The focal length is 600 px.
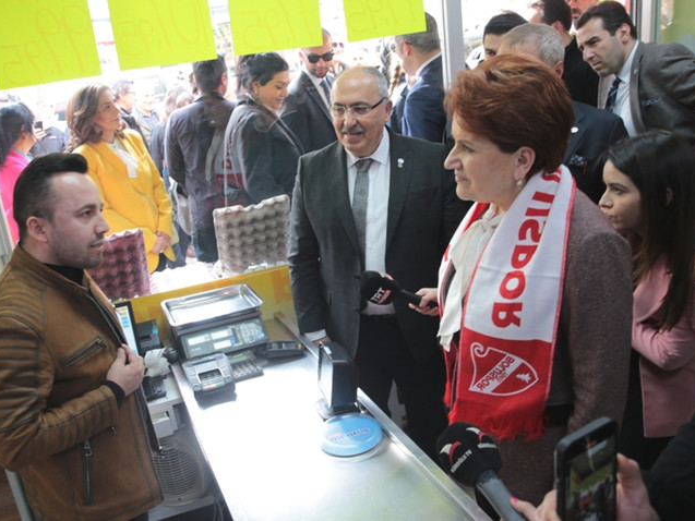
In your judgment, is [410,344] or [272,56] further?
[272,56]

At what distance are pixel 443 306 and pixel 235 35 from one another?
1556 mm

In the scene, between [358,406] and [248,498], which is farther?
[358,406]

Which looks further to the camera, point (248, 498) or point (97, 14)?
point (97, 14)

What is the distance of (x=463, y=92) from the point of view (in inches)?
59.3

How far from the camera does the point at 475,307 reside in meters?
1.58

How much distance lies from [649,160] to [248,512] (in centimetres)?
162

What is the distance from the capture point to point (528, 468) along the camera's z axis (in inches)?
63.1

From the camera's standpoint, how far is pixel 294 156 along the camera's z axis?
297 cm

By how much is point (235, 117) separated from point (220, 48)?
333mm

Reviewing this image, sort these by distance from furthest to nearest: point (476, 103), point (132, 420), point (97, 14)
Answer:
point (97, 14) → point (132, 420) → point (476, 103)

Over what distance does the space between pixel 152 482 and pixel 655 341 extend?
1617 mm

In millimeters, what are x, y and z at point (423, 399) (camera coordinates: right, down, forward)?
(316, 582, 2531)

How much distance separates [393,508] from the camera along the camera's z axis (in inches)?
60.6

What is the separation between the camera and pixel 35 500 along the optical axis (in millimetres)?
1724

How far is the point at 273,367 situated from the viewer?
7.67 ft

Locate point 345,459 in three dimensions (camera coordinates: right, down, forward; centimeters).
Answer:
(-1, 58, 174)

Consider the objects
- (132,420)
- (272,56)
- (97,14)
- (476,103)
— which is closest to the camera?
(476,103)

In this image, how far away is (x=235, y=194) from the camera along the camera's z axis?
9.54 feet

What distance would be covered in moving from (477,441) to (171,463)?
5.80 ft

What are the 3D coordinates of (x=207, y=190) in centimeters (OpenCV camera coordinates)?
(-69, -35, 289)

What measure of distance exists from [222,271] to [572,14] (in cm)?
276

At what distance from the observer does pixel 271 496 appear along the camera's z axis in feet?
5.29
